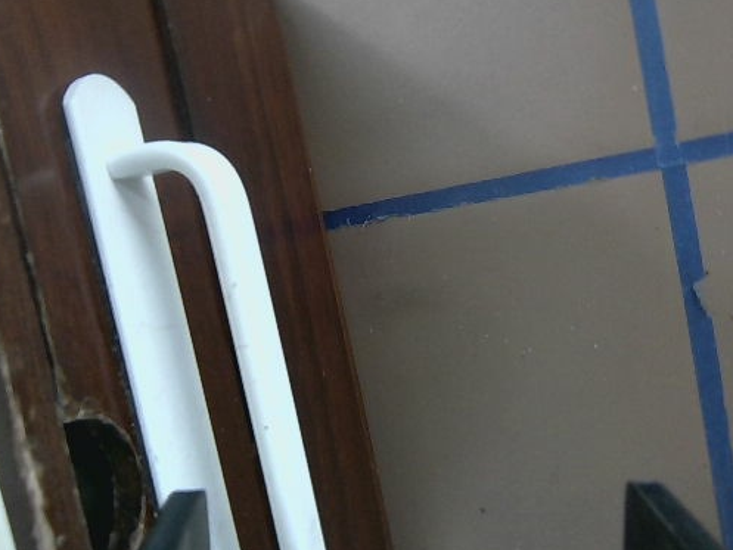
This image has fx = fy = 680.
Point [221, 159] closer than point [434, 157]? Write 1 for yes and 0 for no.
1
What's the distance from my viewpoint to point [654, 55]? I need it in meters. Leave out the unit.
0.283
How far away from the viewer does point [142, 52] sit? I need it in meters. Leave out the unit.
0.203
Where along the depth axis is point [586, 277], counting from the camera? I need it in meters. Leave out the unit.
0.305
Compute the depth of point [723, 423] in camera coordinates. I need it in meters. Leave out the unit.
0.298
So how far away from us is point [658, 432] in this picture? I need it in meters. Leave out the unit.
0.306
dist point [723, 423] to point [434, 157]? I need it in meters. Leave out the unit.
0.173
